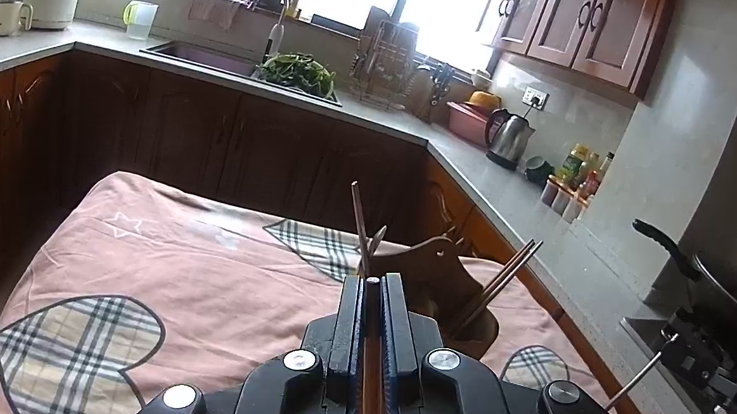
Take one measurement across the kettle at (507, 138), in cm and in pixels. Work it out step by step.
Physical span: about 19.4 cm
Edge pixels: (485, 127), (525, 148)
Apparent span = sqrt((525 - 485)^2 + (148 - 127)^2) = 45 px
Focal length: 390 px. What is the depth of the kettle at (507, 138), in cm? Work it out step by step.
Distance = focal length * physical span / apparent span = 390 * 19.4 / 45 = 168.1 cm
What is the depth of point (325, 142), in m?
1.416
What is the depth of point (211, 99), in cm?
126.5
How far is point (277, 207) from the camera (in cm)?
149.7
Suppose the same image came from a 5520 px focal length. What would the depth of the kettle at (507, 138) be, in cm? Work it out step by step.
Distance = focal length * physical span / apparent span = 5520 * 19.4 / 45 = 2379.7 cm
